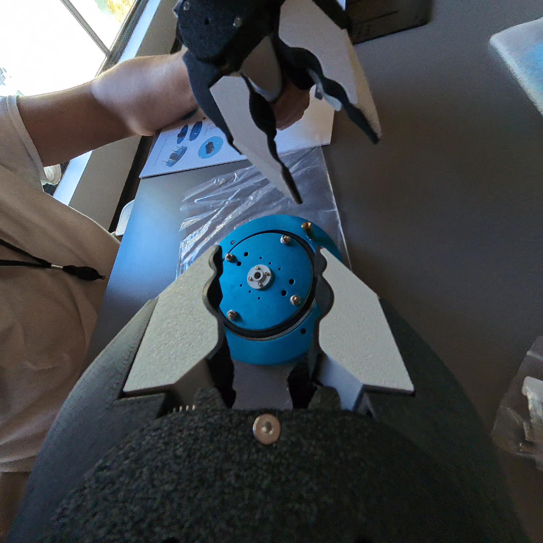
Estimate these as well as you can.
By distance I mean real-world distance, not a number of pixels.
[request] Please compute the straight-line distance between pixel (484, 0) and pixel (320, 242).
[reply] 32.2cm
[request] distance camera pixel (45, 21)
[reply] 165.6cm
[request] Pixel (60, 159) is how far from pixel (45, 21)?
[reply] 242.8cm
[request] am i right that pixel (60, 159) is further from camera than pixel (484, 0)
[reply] Yes
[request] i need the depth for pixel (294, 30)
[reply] 14.1cm
